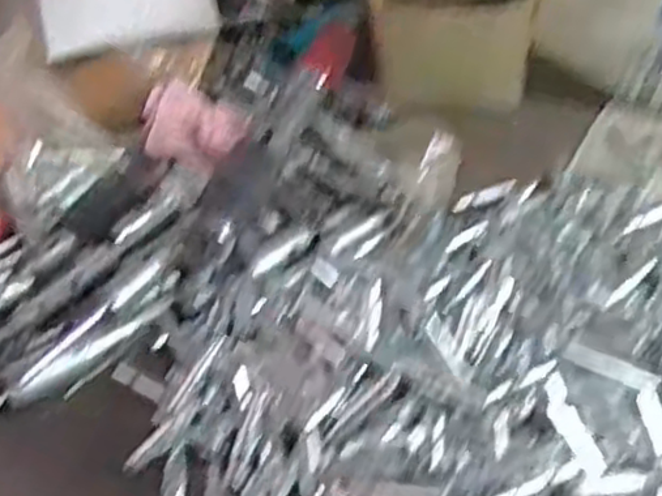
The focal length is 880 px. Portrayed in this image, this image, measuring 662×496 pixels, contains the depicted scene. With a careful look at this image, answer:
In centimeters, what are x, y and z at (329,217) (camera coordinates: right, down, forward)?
(-0.1, -2.3, 65.7)

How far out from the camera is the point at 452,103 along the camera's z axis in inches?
30.54

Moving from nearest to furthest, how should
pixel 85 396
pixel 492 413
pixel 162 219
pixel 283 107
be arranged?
pixel 492 413 → pixel 85 396 → pixel 162 219 → pixel 283 107

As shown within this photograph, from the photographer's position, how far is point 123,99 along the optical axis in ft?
2.32

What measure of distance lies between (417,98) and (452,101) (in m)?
0.03

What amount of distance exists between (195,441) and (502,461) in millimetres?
167

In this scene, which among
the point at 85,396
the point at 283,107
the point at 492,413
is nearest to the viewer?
the point at 492,413

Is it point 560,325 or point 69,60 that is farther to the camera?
point 69,60

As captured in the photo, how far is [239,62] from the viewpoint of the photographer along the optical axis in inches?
30.50

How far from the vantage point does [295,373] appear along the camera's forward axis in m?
0.51

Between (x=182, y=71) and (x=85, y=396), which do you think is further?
(x=182, y=71)

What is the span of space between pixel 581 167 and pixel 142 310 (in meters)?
0.37

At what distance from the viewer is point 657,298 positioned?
0.54m

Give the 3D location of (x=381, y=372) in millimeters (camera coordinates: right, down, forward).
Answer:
(28, 70, 503)

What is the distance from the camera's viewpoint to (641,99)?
78.8 cm

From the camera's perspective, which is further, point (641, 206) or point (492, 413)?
point (641, 206)

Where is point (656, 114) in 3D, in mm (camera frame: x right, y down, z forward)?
(277, -115, 780)

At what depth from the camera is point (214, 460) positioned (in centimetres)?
48.4

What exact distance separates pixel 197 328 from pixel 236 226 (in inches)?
3.21

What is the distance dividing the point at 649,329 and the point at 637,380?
0.04m

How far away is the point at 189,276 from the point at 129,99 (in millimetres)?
193

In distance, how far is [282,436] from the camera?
1.606 ft

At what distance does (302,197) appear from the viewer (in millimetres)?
678
